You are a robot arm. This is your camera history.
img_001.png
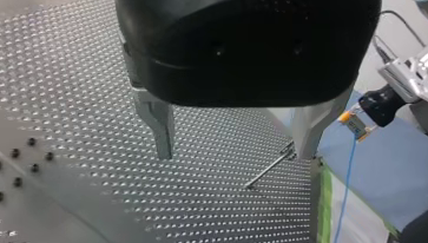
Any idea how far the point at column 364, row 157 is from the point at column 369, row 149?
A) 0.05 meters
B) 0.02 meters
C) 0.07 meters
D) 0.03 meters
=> A) 0.05 meters
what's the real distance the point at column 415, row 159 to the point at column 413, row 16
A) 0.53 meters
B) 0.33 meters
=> A) 0.53 meters
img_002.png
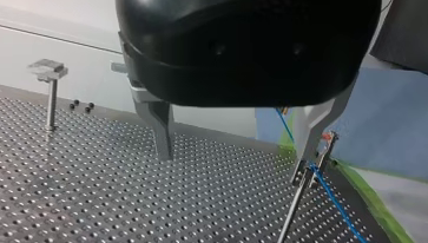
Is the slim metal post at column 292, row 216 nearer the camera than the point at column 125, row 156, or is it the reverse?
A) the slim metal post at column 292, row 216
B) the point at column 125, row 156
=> A) the slim metal post at column 292, row 216
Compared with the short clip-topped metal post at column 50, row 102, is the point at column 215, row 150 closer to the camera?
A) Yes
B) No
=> B) No
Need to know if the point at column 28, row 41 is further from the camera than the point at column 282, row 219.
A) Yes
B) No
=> A) Yes
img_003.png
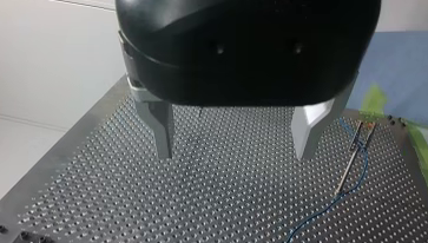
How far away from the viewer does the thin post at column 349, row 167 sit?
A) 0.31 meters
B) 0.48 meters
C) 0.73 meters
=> C) 0.73 meters
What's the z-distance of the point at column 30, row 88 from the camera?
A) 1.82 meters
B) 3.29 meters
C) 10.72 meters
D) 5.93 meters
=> A) 1.82 meters
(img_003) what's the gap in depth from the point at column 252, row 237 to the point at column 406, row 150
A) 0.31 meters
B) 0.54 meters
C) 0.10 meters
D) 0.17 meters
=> A) 0.31 meters
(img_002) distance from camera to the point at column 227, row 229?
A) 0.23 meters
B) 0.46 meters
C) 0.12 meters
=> B) 0.46 meters
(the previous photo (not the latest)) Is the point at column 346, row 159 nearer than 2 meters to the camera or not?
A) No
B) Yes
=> B) Yes
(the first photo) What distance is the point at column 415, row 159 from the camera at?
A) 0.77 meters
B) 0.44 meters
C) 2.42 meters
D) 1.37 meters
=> D) 1.37 meters
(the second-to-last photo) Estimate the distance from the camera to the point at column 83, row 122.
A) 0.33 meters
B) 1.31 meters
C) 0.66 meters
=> C) 0.66 meters
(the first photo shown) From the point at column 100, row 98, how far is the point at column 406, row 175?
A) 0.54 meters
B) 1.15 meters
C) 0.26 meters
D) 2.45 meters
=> B) 1.15 meters
